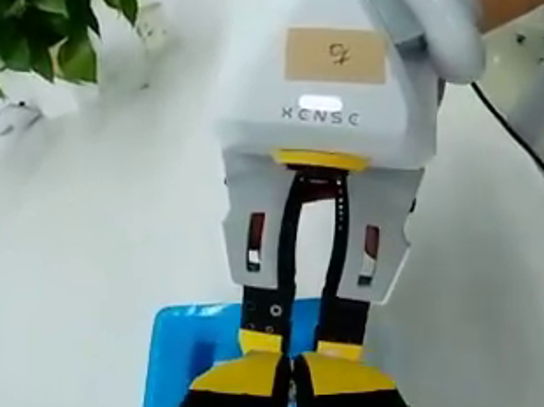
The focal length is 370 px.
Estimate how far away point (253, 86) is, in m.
0.09
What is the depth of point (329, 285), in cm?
16.3
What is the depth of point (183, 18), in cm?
76.5
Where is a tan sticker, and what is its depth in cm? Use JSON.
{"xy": [320, 53], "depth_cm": 9.2}
